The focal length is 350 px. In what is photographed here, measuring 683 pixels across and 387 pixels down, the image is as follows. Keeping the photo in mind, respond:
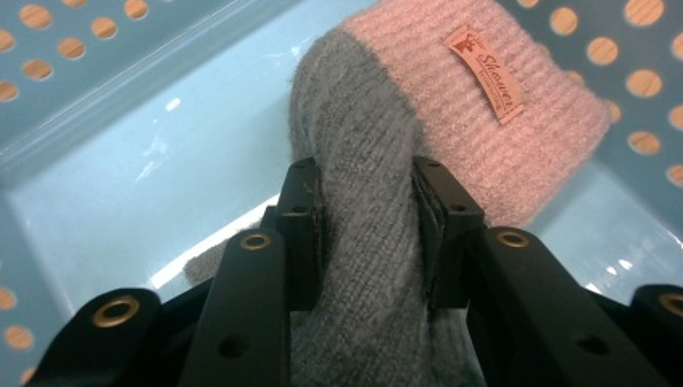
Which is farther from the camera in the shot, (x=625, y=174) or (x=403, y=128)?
(x=625, y=174)

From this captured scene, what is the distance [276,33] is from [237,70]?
2.6cm

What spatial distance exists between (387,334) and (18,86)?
16.3cm

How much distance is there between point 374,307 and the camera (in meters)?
0.08

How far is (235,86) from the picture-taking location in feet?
0.51

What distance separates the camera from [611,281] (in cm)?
12.6

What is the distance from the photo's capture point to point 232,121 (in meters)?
0.15

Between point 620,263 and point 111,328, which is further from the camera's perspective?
point 620,263

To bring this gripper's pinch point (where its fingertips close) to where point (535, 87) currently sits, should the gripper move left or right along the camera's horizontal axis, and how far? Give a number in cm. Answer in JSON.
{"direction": "right", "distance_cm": 6.1}

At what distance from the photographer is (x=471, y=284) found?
74 millimetres

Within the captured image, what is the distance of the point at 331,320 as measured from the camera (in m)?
0.08

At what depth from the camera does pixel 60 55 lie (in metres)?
0.14

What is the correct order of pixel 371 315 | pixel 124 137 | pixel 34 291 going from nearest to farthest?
pixel 371 315 → pixel 34 291 → pixel 124 137

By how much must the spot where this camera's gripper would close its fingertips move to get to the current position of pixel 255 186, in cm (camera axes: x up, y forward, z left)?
(-0.2, 3.4, 4.0)

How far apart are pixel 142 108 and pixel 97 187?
0.04 meters

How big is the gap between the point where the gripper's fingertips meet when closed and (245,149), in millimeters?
61

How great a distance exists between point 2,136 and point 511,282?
0.631 ft

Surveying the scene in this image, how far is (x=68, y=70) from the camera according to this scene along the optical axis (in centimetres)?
14.1

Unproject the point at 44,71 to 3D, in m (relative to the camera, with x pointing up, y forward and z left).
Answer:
(0.048, 0.136, 0.117)

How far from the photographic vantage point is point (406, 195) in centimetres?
9.0

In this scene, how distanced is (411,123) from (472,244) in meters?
0.04

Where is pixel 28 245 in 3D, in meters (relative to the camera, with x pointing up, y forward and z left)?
(-0.020, 0.135, 0.122)

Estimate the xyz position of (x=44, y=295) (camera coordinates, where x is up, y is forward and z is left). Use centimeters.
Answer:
(-3.7, 12.7, 10.9)

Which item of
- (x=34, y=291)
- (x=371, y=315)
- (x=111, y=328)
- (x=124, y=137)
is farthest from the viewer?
(x=124, y=137)

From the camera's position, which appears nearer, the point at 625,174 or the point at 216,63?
the point at 625,174

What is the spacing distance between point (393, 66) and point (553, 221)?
83mm

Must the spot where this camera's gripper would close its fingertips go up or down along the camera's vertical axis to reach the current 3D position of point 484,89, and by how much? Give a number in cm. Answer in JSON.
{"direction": "up", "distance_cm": 2.8}
